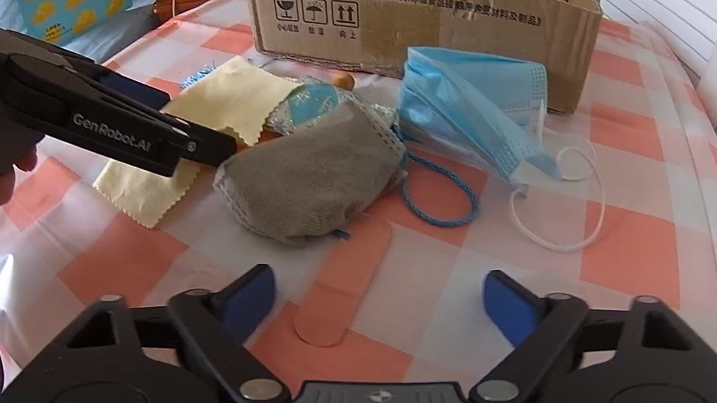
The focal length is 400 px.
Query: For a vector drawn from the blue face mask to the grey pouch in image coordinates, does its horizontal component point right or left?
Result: Left.
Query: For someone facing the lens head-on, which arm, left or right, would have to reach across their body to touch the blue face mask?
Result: Right.
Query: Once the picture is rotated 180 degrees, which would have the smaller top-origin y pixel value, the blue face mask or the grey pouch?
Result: The grey pouch.
